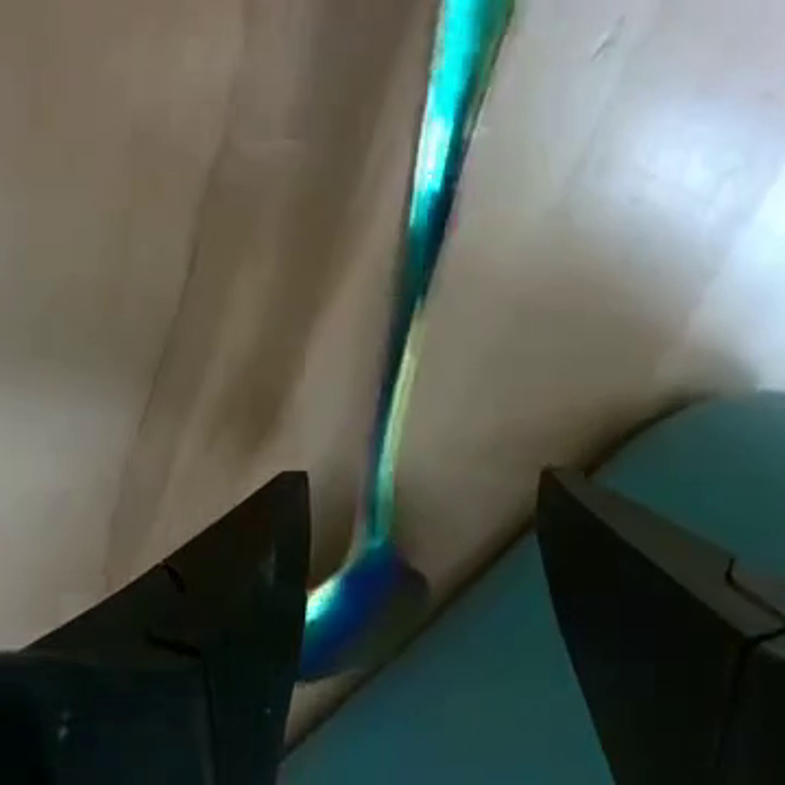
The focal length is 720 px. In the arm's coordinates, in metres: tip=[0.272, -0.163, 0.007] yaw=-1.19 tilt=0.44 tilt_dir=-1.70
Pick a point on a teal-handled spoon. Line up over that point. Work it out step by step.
Teal-handled spoon: pixel (419, 286)
Going straight down, the gripper lands at: (382, 434)
Error right in the picture ≈ 0.007 m
Error up in the picture ≈ 0.027 m
Picture right, in the arm's axes = (cos(yaw), sin(yaw)) = (cos(-1.19), sin(-1.19)) = (0.372, -0.928)
Picture up, in the arm's axes = (-sin(yaw), cos(yaw)) = (0.928, 0.372)
Move = error right · picture right + error up · picture up = 0.007 · (0.372, -0.928) + 0.027 · (0.928, 0.372) = (0.028, 0.004) m
New position = tip + move = (0.272, -0.163) + (0.028, 0.004) = (0.300, -0.159) m
Length of the move = √(0.028² + 0.004²) = 0.028 m
Lined up before moving (within 0.02 m)? 0.028 ≥ 0.02, so no
